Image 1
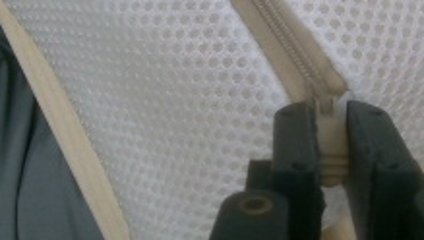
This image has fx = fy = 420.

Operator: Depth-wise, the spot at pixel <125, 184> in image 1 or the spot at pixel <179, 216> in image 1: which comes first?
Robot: spot at pixel <179, 216> in image 1
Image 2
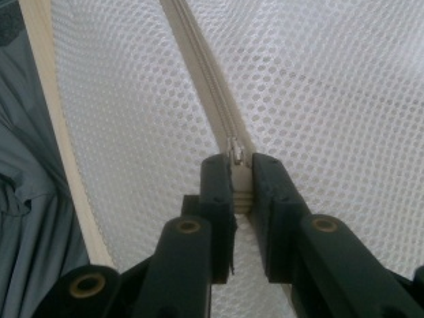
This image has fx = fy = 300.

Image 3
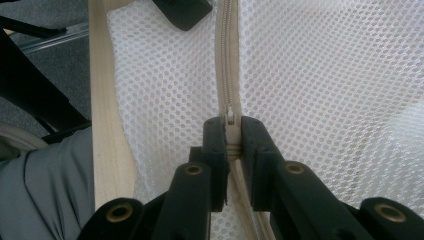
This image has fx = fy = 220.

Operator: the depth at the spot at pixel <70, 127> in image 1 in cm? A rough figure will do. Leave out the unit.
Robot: 19
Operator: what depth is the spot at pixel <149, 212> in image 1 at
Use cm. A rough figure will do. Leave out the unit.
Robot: 14
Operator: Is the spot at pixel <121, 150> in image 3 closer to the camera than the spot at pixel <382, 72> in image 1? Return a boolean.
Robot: false
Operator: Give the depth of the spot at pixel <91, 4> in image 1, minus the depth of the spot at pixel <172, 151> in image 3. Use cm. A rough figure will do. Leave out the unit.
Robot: 2
